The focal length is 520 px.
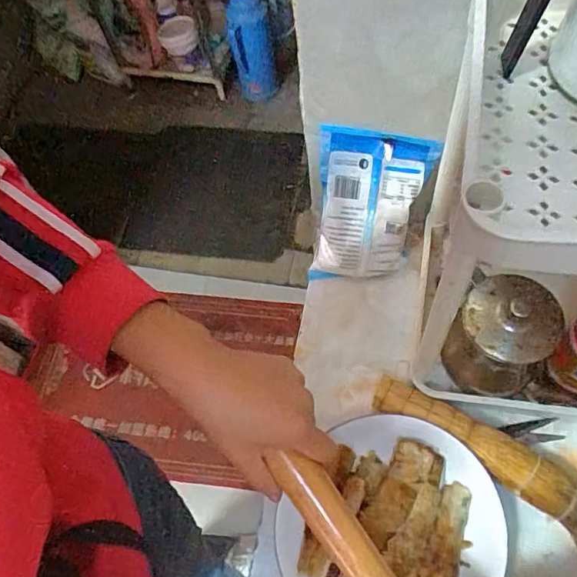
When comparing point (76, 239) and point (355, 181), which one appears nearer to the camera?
point (76, 239)

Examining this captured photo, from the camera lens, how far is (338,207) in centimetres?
54.2

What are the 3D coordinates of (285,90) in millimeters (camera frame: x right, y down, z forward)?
(-2, -187, 504)

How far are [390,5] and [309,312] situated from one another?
30.0 cm

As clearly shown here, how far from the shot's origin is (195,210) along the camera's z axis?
2.353 feet

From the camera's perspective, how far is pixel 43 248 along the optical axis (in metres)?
0.324

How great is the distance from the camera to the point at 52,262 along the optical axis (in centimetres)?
32.4

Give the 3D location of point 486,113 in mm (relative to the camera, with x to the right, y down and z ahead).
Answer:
(126, -110, 326)

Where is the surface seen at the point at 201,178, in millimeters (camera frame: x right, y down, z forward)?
(-107, -138, 673)

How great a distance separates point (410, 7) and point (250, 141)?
230 millimetres

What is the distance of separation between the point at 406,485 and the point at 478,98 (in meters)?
0.308

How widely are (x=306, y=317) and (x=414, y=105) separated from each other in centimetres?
23.9

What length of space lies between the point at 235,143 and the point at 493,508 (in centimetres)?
46.0

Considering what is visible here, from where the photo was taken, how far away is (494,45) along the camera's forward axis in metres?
0.350

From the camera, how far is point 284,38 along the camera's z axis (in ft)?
1.502

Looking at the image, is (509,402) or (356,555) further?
(509,402)

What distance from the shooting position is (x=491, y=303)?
42.4 cm

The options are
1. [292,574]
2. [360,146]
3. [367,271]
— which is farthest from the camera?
[367,271]

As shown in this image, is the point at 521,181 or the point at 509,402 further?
the point at 509,402

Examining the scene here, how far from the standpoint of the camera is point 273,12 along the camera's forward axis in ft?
1.464

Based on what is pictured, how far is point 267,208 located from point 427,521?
40.5cm

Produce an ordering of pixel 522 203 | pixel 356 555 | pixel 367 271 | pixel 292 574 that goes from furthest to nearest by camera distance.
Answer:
1. pixel 367 271
2. pixel 292 574
3. pixel 356 555
4. pixel 522 203

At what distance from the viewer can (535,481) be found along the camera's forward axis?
42.0 cm
